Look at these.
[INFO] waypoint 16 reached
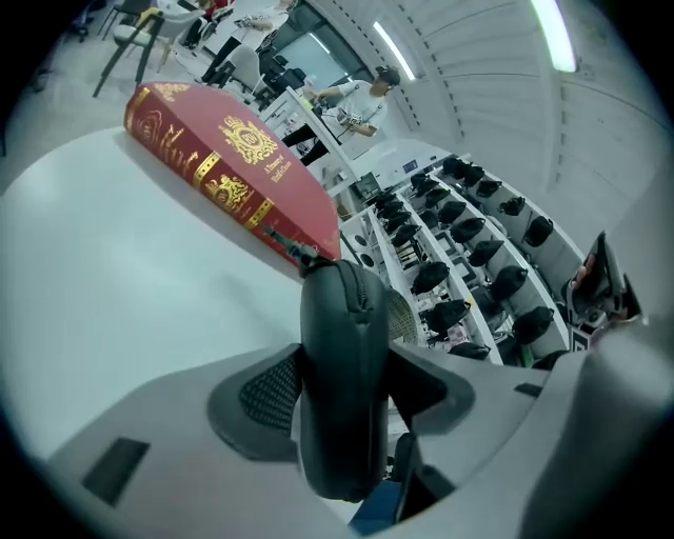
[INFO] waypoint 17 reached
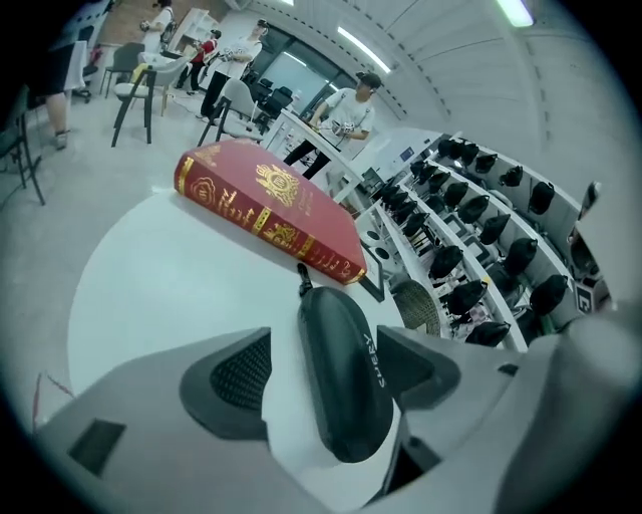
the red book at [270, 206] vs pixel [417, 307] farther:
Pixel [417, 307]
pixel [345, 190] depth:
124.2 cm
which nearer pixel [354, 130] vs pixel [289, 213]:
Pixel [289, 213]
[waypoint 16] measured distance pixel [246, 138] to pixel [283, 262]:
15.1 cm
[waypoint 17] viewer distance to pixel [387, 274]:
159.2 cm
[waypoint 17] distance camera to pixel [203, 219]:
13.3 cm
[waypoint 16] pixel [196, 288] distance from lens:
8.2 cm
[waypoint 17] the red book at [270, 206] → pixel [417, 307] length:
86.5 cm
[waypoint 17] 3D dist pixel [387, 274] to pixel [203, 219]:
169.7 cm
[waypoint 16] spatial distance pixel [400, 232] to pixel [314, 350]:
130.9 cm
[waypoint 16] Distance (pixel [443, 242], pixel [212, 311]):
156.1 cm
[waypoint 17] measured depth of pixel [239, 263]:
13.9 cm
